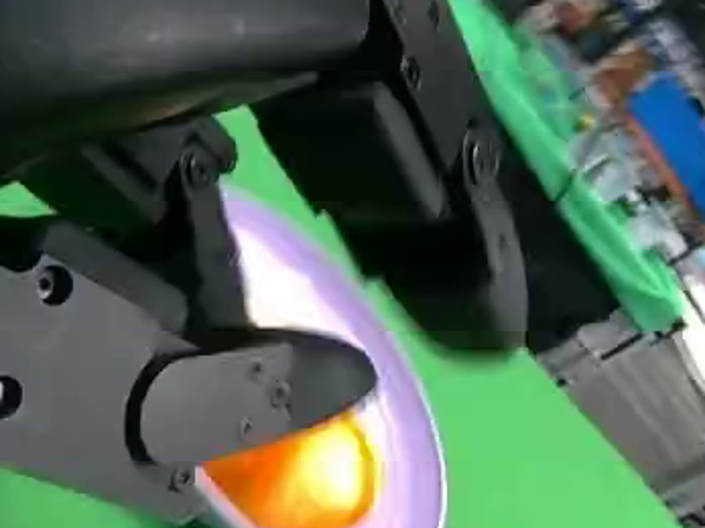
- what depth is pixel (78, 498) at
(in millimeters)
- Roughly 258 millimeters.
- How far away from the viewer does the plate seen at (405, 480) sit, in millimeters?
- Roughly 394 millimeters.
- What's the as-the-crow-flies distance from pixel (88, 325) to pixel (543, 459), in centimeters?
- Roughly 54.9 centimeters.
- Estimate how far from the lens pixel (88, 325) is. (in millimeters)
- Roughly 102 millimeters.
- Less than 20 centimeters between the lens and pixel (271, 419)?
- Yes.
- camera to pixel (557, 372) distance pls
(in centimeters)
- Roughly 118.1 centimeters.
